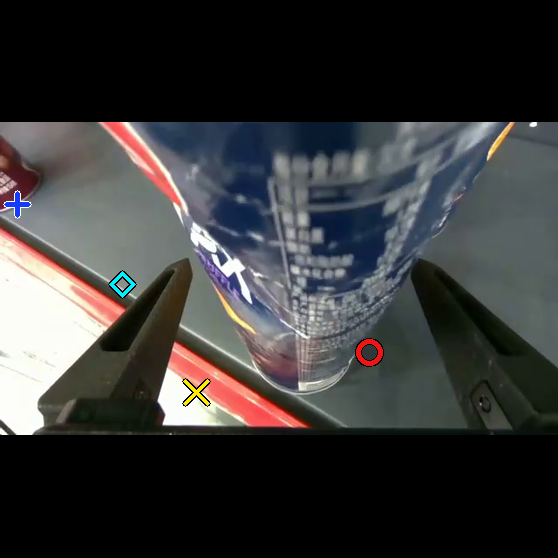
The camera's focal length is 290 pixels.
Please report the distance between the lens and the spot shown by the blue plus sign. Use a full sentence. In this image, the depth of the spot shown by the blue plus sign is roughly 10.6 inches.
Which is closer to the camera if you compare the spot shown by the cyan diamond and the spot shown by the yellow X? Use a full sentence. Checking the spot shown by the cyan diamond against the spot shown by the yellow X, the one with less depth is the spot shown by the yellow X.
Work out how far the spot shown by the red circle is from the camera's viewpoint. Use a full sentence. Seen from the camera, the spot shown by the red circle lies at a depth of 7.0 inches.
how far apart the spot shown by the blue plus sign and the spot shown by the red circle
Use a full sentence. The spot shown by the red circle lies at a distance from the spot shown by the blue plus sign of about 13.3 inches.
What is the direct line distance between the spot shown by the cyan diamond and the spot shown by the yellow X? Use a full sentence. The real-world distance between the spot shown by the cyan diamond and the spot shown by the yellow X is approximately 3.9 inches.
